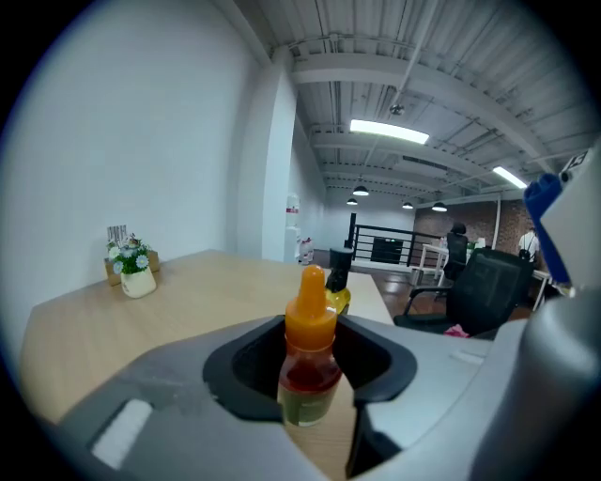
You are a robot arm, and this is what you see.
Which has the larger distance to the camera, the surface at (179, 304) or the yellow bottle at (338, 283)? the surface at (179, 304)
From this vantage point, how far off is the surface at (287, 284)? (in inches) 20.0 in
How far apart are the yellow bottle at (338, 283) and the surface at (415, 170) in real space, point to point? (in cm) 432.9 cm
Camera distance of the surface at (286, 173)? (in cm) 139.5 cm
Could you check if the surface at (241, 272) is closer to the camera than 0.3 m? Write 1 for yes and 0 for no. 0
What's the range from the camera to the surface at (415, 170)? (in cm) 283.6 cm
